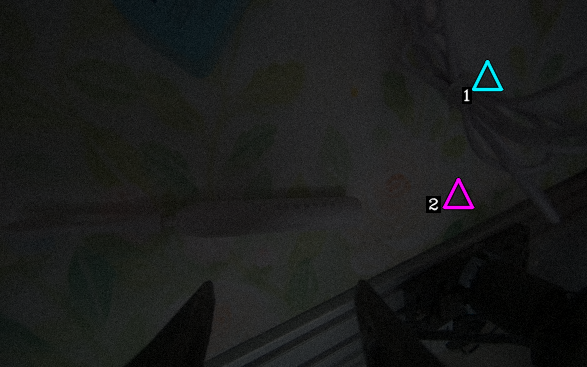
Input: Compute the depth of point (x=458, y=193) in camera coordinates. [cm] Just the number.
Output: 23.2
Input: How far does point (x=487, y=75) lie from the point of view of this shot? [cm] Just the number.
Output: 21.8
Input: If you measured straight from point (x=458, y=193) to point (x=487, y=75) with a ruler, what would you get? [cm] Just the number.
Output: 12.1
